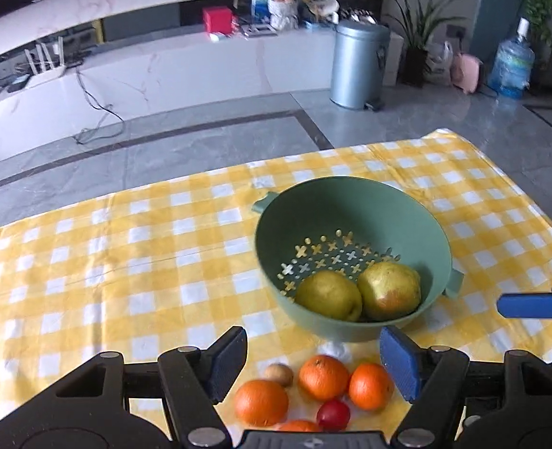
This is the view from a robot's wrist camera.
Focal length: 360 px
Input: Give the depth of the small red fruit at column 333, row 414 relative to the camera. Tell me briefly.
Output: Its depth is about 27.3 centimetres.
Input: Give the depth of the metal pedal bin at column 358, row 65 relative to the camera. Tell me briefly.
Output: Its depth is about 146.5 centimetres.
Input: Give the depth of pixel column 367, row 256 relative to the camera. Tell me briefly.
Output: Its depth is about 43.1 centimetres.
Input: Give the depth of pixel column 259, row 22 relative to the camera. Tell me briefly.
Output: Its depth is about 162.7 centimetres.
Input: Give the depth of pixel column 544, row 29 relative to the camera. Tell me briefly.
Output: Its depth is about 173.4 centimetres.
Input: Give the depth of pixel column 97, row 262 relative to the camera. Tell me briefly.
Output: Its depth is about 42.7 centimetres.
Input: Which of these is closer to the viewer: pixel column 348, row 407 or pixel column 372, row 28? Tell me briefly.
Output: Pixel column 348, row 407 is closest.
